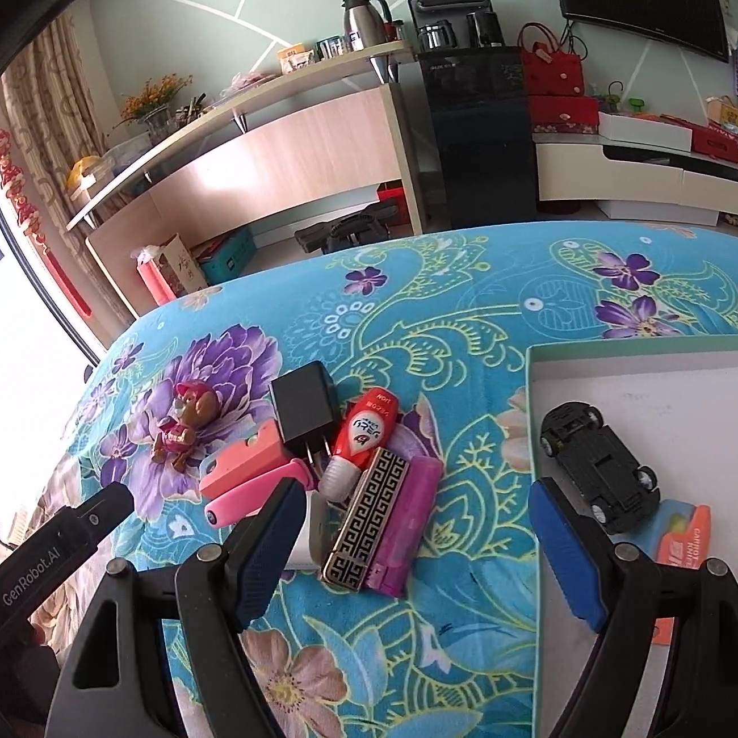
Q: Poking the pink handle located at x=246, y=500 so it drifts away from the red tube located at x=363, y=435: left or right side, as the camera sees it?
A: right
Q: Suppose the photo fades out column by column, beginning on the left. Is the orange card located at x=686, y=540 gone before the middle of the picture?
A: no
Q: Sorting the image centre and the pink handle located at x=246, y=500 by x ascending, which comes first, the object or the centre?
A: the object
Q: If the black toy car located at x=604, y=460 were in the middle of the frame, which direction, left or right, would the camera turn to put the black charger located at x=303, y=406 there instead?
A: left
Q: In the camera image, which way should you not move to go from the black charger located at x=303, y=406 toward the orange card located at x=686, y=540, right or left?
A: left
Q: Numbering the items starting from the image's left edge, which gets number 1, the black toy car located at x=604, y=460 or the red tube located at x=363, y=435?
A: the red tube
